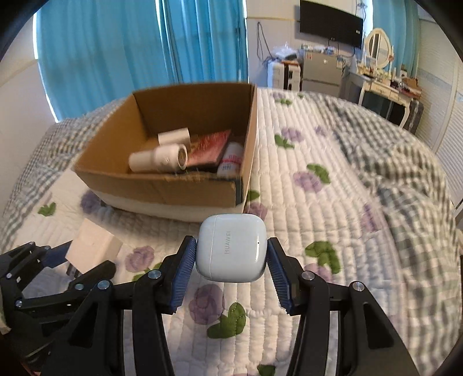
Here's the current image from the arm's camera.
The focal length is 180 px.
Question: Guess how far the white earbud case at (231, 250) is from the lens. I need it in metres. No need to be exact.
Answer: 0.10 metres

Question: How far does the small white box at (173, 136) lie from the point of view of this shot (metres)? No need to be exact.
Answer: 0.26 metres

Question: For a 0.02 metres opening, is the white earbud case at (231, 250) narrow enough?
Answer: no

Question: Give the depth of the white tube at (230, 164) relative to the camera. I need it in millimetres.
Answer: 236 millimetres

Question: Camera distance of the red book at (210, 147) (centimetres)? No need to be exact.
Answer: 26 centimetres

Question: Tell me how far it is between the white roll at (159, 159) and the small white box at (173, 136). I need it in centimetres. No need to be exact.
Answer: 5 centimetres

